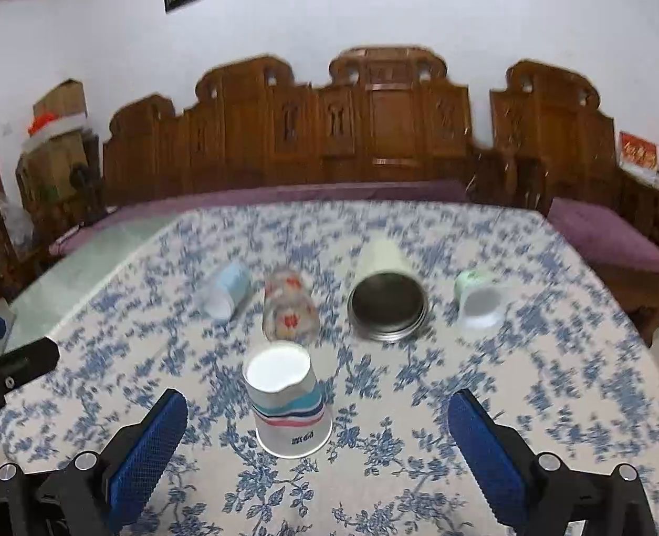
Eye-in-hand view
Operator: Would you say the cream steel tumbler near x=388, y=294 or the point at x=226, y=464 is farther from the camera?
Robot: the cream steel tumbler near x=388, y=294
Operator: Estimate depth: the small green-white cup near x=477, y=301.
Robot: approx. 35.9cm
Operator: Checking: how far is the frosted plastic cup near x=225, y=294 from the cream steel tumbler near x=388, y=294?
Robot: approx. 20.9cm
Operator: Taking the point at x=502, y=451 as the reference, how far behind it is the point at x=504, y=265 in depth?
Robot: approx. 43.3cm
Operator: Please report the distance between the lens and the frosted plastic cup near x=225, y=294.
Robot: approx. 41.0cm
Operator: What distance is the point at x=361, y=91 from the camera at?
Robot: approx. 131.2cm
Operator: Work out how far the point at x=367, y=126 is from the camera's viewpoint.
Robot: approx. 135.2cm
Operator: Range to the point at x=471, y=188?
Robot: approx. 118.2cm
